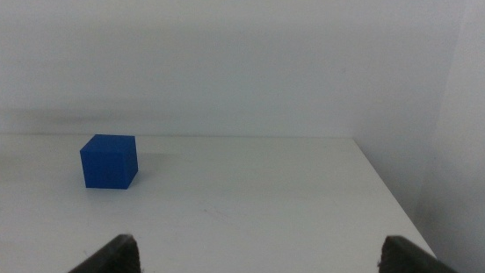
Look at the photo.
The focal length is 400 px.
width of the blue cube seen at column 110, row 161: 7.0 cm
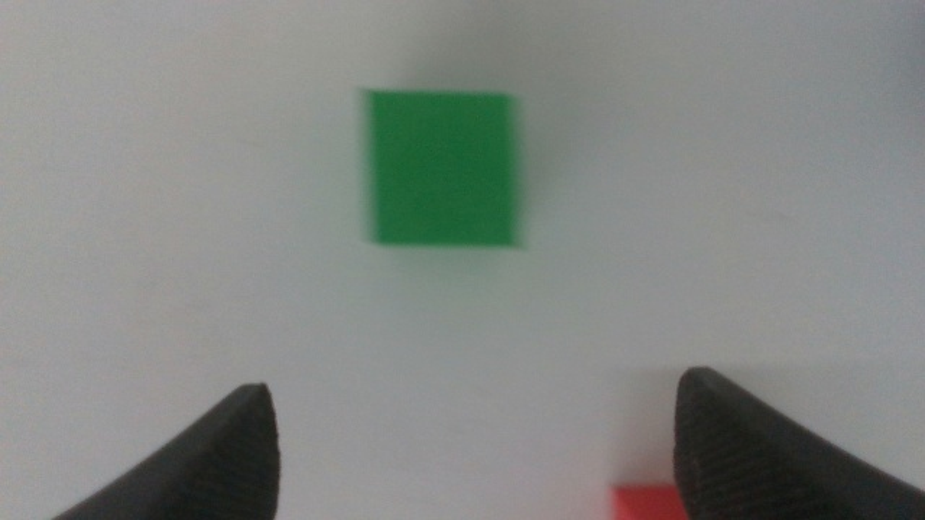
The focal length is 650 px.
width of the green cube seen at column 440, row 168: 4.9 cm
